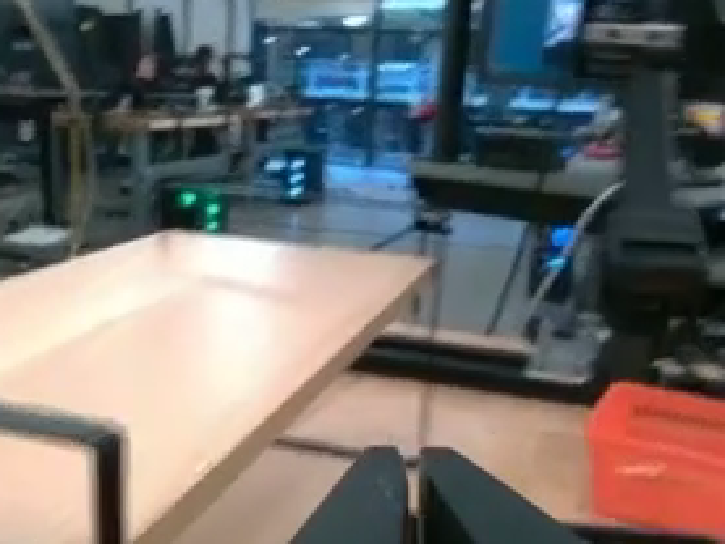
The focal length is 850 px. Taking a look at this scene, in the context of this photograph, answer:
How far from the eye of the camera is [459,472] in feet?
0.31

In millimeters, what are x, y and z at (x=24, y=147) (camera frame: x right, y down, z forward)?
(-1683, -616, 4196)

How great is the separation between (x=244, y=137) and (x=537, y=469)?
4.41 metres

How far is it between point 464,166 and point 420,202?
0.08 m

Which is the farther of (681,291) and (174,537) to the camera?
(681,291)

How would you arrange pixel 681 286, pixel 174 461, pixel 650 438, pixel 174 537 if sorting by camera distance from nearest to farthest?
pixel 174 537 → pixel 174 461 → pixel 650 438 → pixel 681 286

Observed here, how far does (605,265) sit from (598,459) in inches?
8.89

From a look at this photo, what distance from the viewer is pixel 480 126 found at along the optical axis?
4.046 feet

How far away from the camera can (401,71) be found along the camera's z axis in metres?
4.74

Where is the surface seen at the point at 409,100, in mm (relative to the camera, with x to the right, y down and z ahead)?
(254, -936, 4754)

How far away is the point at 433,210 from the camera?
4.193 ft

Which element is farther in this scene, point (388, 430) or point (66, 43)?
point (66, 43)

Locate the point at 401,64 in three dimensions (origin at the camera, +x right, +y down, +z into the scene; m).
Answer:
(0.209, -1.130, 4.732)

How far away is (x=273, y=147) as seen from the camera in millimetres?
4825

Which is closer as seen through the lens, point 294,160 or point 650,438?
point 650,438

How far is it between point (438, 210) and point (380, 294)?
2.707 ft

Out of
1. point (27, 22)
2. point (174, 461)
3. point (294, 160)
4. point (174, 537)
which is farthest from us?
point (294, 160)

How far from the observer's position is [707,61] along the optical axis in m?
0.43

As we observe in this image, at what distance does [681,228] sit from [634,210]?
0.04 meters

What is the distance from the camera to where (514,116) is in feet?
3.95

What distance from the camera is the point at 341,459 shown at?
58.7 centimetres

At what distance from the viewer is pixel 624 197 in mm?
726

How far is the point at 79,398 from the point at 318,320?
0.465ft
